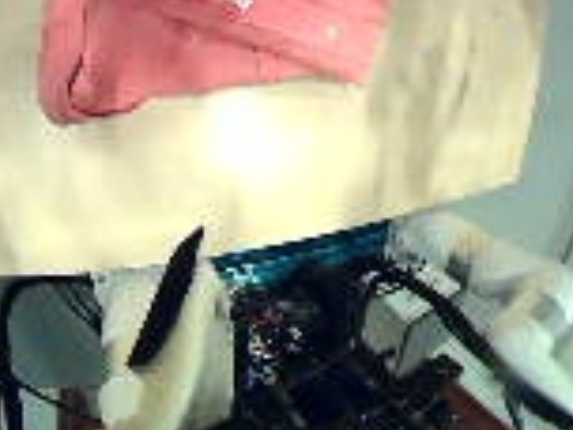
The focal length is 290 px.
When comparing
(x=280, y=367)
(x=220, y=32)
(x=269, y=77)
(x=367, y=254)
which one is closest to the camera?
(x=220, y=32)

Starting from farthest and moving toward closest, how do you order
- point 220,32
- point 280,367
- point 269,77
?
point 280,367
point 269,77
point 220,32

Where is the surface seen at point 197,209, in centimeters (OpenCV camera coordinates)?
(-9.0, -0.4, 28.9)

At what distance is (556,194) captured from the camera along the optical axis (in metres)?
0.790

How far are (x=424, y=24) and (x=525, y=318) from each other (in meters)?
0.393

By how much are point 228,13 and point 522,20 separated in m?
0.586

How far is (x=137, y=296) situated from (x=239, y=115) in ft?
0.685

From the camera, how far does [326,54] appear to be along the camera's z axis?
21.4cm

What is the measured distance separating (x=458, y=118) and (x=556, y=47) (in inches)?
31.56

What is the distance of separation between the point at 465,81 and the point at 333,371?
2.373ft

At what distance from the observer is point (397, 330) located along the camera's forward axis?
116.3 cm

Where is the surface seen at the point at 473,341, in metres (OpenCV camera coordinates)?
(0.180, 0.137, 0.246)

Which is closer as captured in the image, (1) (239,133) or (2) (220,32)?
(2) (220,32)

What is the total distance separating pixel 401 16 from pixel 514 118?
0.408 m

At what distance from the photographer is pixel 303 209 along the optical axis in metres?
0.343

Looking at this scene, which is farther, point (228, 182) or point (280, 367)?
point (280, 367)

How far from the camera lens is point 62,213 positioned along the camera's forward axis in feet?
0.769

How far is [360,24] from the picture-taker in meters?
0.207

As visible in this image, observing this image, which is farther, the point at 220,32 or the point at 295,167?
the point at 295,167

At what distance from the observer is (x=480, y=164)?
47.3 centimetres

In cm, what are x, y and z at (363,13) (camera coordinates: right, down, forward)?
(6.6, -17.4, 20.2)

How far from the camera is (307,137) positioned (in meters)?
0.298

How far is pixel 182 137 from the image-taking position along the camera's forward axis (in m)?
0.248
